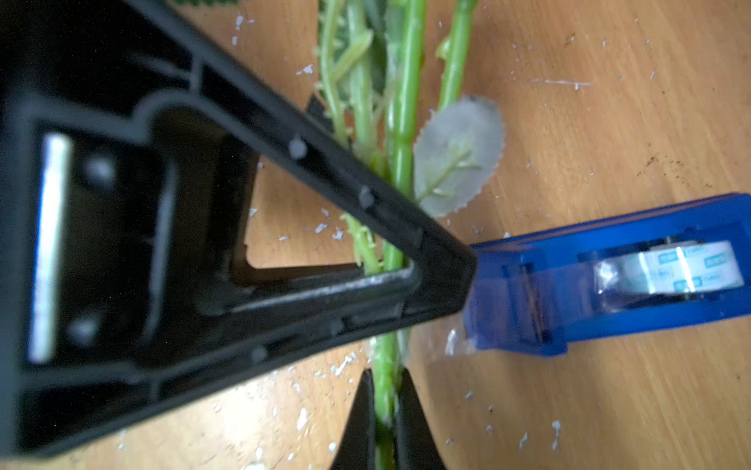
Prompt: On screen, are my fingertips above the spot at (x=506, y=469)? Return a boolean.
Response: true

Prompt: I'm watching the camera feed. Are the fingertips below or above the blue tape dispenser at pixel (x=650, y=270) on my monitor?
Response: below

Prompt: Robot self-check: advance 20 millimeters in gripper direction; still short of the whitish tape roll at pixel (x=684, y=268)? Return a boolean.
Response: true

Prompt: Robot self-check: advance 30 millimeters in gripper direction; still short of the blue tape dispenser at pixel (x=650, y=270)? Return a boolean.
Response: true

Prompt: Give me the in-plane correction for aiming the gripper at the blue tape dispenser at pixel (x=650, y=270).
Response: 134 millimeters to the right / 14 millimeters up

